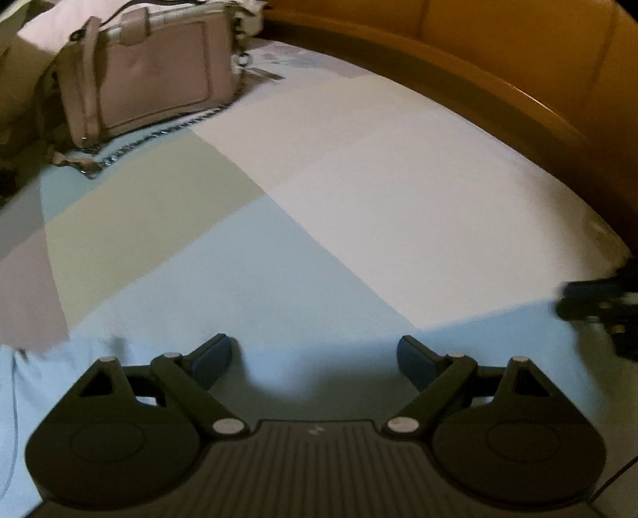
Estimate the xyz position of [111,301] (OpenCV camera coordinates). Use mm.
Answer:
(-128, 21, 154)

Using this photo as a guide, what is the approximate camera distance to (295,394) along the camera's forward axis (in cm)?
13.7

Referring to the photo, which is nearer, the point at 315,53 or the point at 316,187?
the point at 316,187

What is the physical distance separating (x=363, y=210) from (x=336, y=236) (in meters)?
0.03

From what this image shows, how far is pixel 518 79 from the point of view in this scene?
26.4 cm

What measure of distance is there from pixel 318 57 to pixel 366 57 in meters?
0.08

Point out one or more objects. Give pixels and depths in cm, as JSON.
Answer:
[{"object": "light blue shirt", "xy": [279, 374], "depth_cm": 14.2}, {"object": "pink handbag", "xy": [147, 75], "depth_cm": 22.8}, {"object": "pastel patchwork sheet", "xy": [247, 247], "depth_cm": 18.5}]

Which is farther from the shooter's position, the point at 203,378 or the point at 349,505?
the point at 203,378

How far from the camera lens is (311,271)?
178 millimetres

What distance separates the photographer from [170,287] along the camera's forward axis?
16.4 cm

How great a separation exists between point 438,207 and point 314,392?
6.59 inches

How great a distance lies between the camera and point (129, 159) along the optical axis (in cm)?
23.1

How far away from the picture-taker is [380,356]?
15.1 cm

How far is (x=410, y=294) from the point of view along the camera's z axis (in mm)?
173

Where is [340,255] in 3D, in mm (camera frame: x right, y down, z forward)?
(15, -8, 186)

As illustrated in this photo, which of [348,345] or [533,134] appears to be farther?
[533,134]

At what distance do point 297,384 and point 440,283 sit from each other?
10.8cm

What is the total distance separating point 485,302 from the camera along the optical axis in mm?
172
